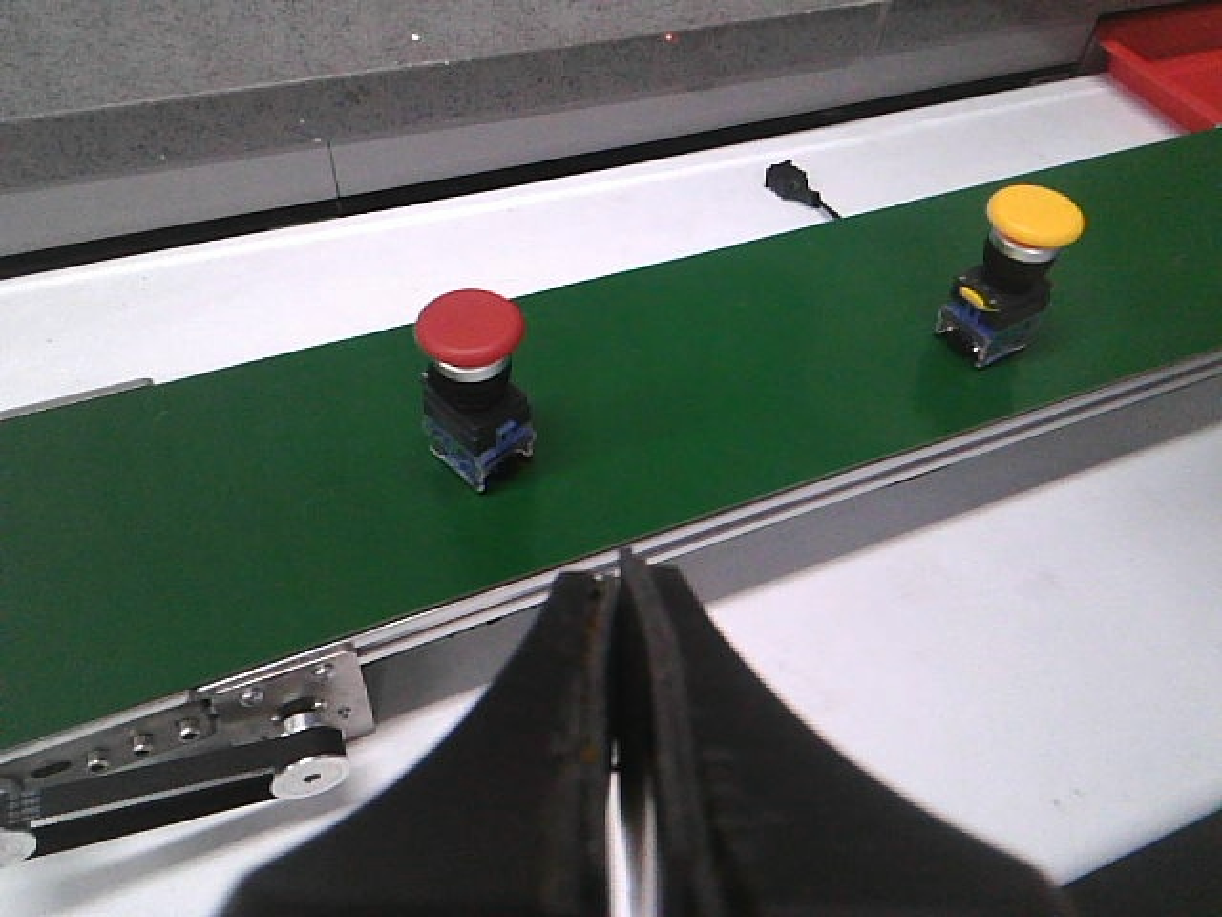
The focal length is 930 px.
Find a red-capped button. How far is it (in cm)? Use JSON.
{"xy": [468, 329], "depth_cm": 32.0}
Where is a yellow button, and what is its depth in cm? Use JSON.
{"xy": [1037, 218], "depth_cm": 37.9}
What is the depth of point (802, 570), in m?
0.43
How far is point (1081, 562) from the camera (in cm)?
44.2
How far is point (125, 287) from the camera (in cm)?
53.9
